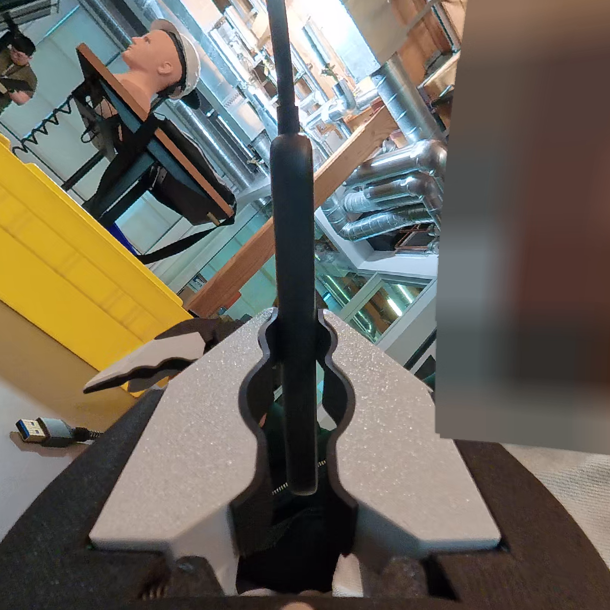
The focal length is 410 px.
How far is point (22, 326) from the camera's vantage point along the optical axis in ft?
1.145

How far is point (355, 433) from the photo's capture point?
81 mm

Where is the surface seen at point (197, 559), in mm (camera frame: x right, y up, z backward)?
(-16, -38, -56)

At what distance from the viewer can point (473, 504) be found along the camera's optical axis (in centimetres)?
6.6

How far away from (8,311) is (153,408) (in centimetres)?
34.9

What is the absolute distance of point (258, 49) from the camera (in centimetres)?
439.1

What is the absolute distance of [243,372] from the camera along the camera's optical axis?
0.098m

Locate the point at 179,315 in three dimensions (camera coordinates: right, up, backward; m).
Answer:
(-0.124, -0.015, -0.407)

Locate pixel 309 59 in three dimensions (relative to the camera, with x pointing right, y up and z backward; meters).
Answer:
(0.034, 2.162, -4.004)

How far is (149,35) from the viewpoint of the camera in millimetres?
1710

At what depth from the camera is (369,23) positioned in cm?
259.4

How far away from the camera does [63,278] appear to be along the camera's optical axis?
370 mm

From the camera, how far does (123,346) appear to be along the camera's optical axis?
39.9 centimetres
